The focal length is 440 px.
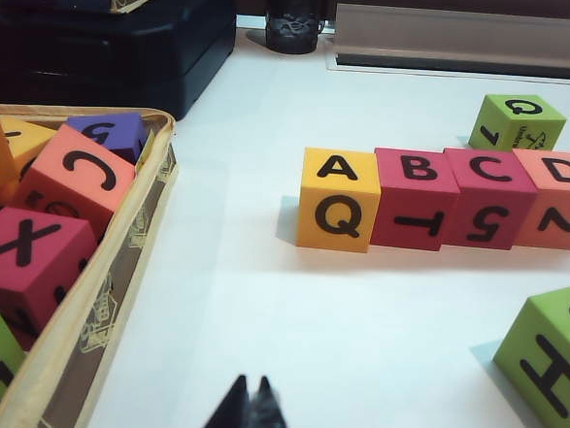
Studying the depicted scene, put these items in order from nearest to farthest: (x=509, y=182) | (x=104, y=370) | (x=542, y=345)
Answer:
1. (x=542, y=345)
2. (x=104, y=370)
3. (x=509, y=182)

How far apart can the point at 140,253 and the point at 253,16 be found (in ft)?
1.711

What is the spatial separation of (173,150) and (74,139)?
128 mm

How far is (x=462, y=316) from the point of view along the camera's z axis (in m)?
0.261

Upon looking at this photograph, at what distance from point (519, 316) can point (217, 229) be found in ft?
0.638

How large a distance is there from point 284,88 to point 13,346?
0.402m

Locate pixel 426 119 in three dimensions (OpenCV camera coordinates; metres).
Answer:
(0.153, -0.101, 0.473)

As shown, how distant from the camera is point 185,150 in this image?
0.397 meters

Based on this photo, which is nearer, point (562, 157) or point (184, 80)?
point (562, 157)

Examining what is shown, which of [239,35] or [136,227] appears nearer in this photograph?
[136,227]

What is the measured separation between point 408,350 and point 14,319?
0.646 feet

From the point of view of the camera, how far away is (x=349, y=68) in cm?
58.1

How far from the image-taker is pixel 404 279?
0.283 m

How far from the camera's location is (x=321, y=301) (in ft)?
0.873

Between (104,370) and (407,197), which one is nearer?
(104,370)

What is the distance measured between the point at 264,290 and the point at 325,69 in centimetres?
39.1

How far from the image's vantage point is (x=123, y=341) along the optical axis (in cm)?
23.9

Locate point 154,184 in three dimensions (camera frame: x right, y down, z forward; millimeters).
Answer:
(-91, -20, 313)

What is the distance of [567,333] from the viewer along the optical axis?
0.191 meters

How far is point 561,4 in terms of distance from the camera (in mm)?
645

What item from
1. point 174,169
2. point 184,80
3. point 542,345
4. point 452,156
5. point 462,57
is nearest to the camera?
point 542,345

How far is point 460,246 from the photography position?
0.311 metres

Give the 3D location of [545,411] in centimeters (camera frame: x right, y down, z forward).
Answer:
(12.3, 9.4, 20.7)
